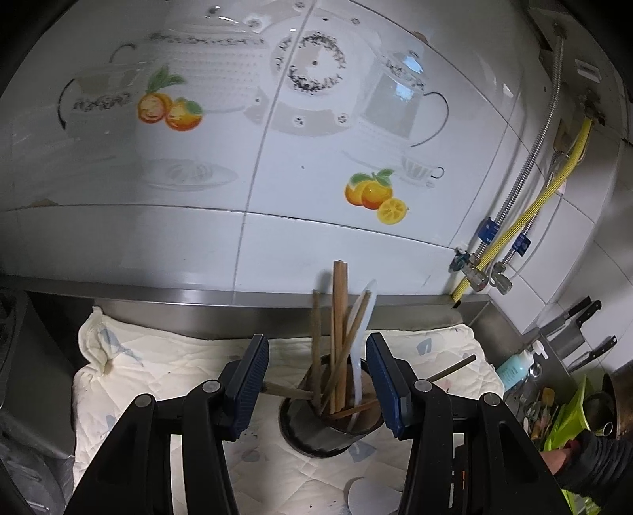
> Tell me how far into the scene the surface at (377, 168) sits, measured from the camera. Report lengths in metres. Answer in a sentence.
I'd estimate 0.248 meters.
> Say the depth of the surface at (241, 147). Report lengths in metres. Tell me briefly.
0.193 meters, roughly.
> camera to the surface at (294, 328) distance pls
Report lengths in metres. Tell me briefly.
About 0.340 meters.
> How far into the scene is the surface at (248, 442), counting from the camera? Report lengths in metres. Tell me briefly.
Roughly 0.247 meters from the viewpoint.
